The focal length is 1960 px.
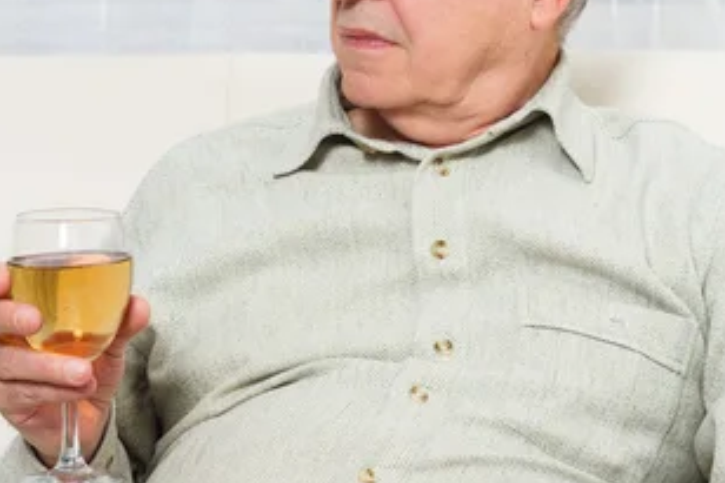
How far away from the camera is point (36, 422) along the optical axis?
66.3 inches

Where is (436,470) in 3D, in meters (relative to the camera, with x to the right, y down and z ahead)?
(0.07, 0.20, 1.77)

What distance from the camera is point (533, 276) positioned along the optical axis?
1869 mm

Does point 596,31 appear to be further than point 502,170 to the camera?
Yes

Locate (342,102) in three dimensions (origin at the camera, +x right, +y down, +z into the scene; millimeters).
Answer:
(-20, -142, 2000)

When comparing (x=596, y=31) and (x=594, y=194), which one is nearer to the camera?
(x=594, y=194)

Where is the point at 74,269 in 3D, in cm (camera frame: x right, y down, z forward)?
(-22, 2, 148)

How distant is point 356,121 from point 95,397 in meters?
0.45

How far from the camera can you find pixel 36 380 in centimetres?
156

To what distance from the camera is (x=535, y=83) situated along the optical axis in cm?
203

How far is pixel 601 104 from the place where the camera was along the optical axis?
84.5 inches

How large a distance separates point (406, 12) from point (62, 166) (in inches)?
17.5

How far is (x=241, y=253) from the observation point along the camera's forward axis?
6.31 ft

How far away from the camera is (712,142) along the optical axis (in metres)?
2.09

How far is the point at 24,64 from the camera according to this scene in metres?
2.18

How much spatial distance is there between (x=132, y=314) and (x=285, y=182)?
0.39 m

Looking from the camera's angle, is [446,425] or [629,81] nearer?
[446,425]

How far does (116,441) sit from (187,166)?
13.2 inches

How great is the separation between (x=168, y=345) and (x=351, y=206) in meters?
0.23

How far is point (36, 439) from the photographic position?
1.71 m

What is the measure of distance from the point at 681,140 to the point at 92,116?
0.64 metres
